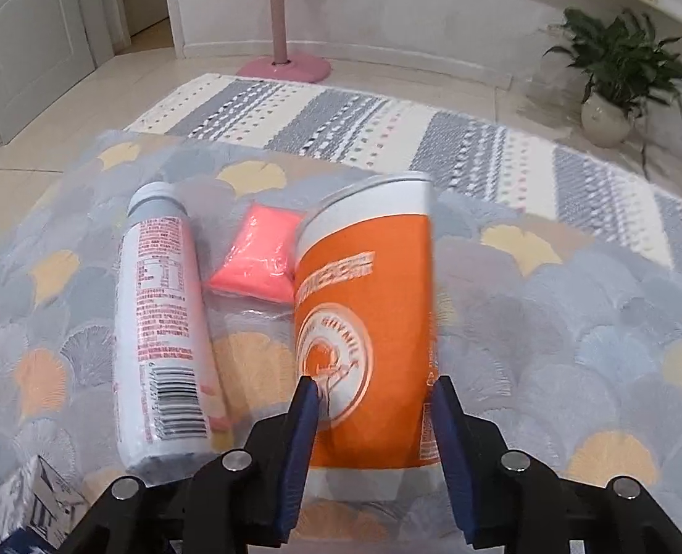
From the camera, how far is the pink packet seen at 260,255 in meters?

approximately 0.205m

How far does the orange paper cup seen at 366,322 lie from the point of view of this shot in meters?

approximately 0.128m

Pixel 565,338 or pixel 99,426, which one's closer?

pixel 99,426

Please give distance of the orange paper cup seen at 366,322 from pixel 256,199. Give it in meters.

approximately 0.161m

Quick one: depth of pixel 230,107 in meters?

approximately 0.360m

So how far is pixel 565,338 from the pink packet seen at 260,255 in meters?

approximately 0.177m

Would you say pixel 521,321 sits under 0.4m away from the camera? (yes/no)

yes

